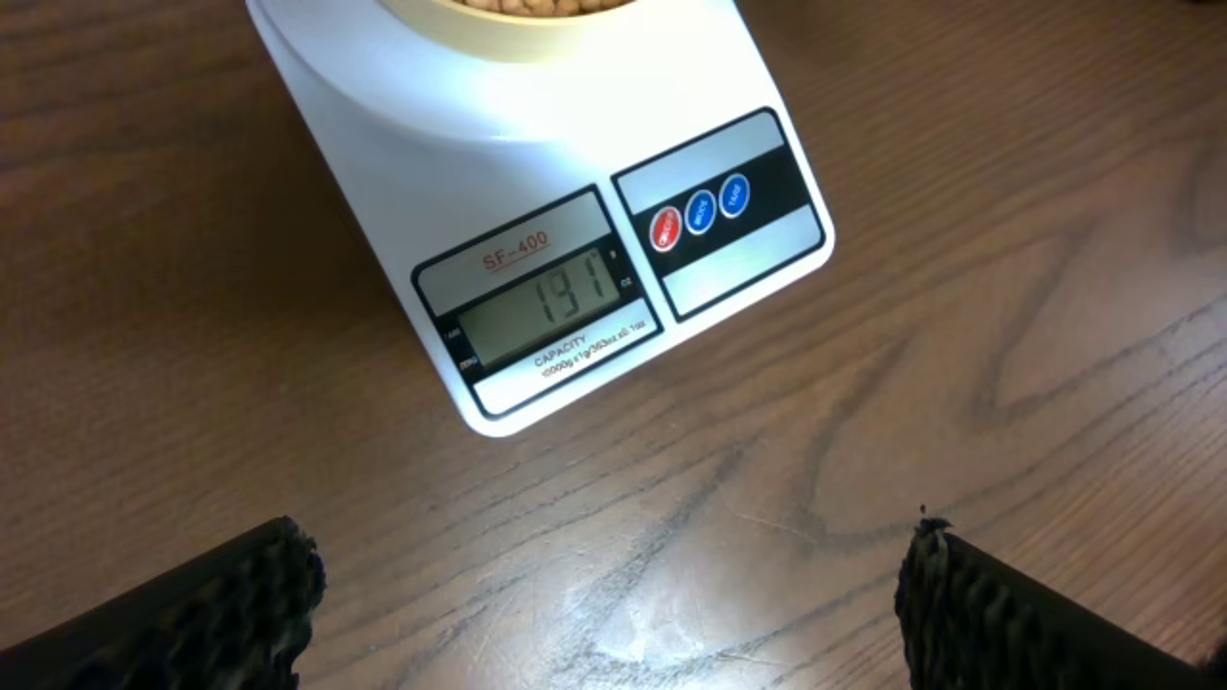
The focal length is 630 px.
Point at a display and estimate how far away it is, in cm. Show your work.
Position in the image: (530, 313)
Endpoints: (470, 342), (608, 273)
Span in the image = √((608 - 470)² + (342 - 273)²) = 154 px
True span ≈ 5.1 cm
Depth = focal length · true span / span in the image = 630 · 5.1 / 154 = 20.9 cm
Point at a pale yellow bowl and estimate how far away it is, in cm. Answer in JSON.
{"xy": [495, 37], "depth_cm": 15.3}
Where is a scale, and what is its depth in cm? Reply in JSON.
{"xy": [581, 188], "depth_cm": 20.7}
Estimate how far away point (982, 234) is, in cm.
26.7
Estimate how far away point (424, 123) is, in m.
0.184
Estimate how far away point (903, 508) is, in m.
0.251
